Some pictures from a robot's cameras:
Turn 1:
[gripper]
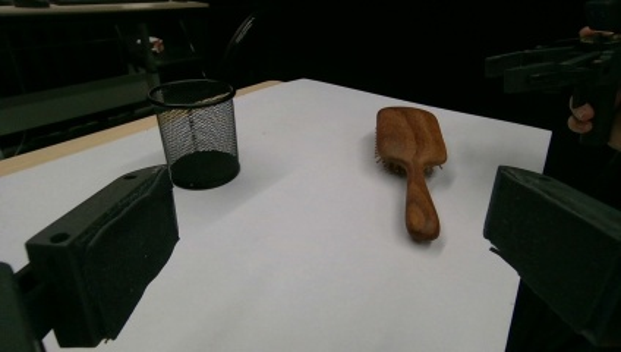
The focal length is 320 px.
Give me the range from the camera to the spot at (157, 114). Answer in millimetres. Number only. 316
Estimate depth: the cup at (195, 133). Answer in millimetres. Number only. 319
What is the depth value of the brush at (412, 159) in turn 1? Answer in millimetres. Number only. 357
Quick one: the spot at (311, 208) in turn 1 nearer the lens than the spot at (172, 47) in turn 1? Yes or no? Yes.
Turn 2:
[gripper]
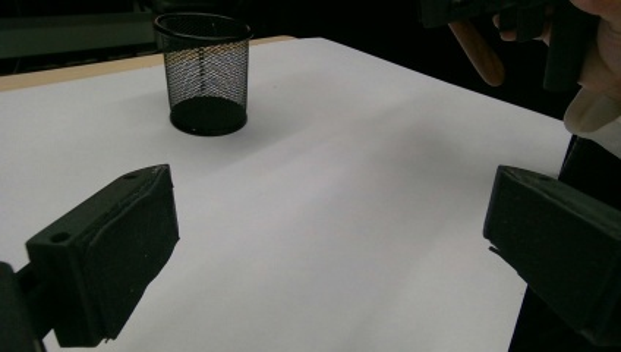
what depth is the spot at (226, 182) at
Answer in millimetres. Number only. 278
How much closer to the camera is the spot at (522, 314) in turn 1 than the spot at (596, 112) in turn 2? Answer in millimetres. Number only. 36
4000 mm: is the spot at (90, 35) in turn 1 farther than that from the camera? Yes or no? No.
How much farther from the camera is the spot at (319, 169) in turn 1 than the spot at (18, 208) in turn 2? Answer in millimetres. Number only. 177
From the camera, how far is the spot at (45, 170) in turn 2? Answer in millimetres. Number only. 255
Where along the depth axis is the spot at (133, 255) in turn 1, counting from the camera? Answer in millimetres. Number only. 77
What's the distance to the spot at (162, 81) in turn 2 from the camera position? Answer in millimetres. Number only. 415
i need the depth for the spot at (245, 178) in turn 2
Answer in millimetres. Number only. 286
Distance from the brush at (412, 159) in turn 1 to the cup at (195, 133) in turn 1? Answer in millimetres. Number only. 234
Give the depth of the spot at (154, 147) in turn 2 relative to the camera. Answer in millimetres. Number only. 301
